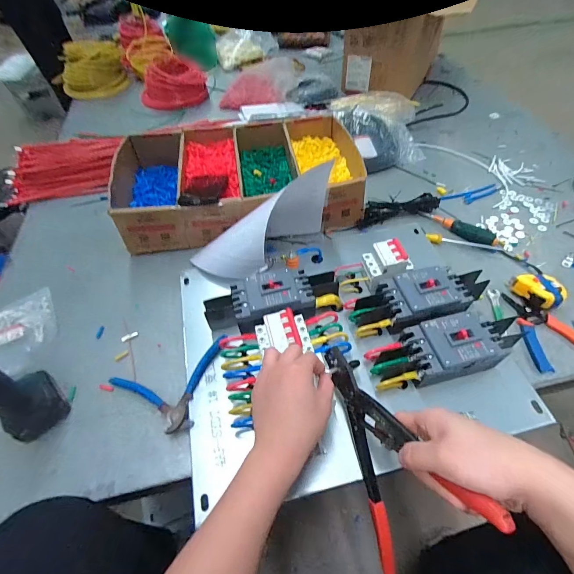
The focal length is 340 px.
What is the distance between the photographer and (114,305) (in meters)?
0.64

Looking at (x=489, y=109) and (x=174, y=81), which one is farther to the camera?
(x=174, y=81)

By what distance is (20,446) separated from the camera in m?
0.49

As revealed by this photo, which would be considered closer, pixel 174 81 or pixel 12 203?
pixel 12 203

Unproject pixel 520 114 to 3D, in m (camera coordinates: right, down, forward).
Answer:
(0.715, -0.528, 1.043)

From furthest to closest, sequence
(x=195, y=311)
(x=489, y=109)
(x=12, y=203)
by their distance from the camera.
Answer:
(x=489, y=109) > (x=12, y=203) > (x=195, y=311)

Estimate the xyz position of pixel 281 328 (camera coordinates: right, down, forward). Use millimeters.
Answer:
(-9, 61, 498)

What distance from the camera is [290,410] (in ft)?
1.23

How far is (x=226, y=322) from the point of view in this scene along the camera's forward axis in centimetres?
58.6

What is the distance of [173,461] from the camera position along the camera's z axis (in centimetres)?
46.3

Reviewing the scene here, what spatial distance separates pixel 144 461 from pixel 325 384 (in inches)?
10.71

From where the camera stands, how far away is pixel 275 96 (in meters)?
1.14

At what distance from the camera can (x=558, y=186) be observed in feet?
2.77

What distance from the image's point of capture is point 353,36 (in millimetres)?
1096

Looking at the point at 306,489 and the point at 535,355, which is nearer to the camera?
the point at 306,489

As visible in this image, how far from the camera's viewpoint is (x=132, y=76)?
1.39m

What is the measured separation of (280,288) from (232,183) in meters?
0.34

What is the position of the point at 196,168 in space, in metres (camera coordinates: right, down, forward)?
(-0.208, -0.272, 0.783)

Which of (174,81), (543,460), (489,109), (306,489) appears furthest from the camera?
(174,81)

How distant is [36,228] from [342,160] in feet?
2.37

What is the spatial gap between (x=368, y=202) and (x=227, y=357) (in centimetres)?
47.1

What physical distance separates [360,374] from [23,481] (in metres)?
0.49

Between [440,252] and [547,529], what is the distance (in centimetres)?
51.8
